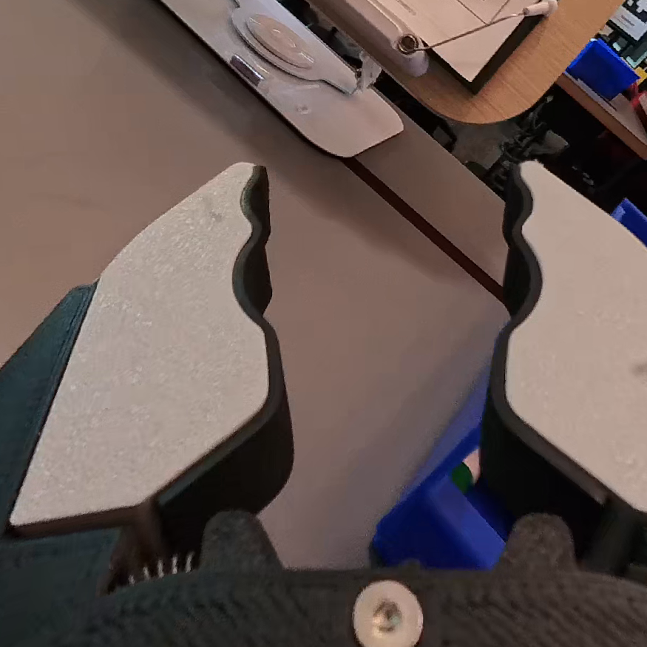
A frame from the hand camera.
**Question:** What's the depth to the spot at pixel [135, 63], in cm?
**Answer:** 33.1

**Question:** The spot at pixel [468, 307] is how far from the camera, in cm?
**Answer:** 38.2

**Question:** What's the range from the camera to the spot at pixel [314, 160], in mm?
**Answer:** 384

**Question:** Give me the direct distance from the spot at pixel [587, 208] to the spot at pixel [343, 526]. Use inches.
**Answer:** 6.4

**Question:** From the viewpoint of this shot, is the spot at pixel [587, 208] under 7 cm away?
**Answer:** No

